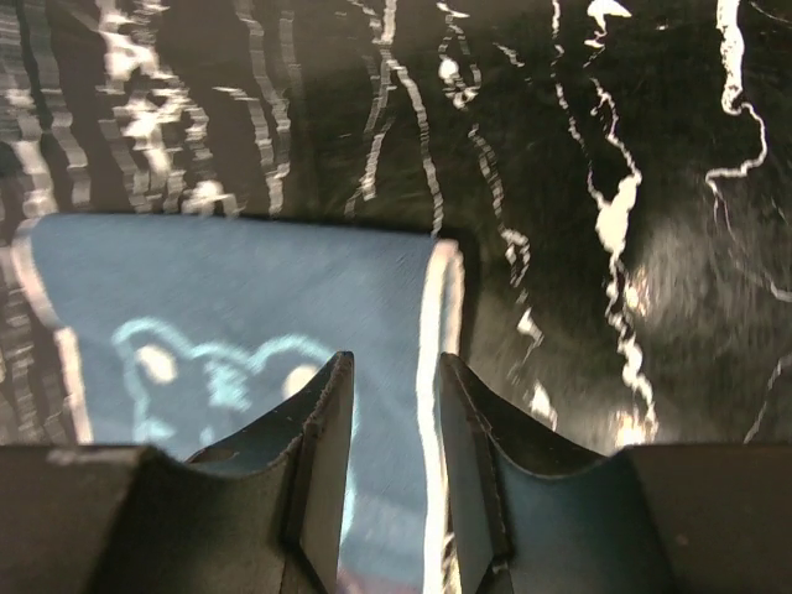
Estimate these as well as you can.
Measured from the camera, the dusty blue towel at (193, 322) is 0.254 m away.
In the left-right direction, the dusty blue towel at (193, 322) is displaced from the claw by 0.107 m to the left.
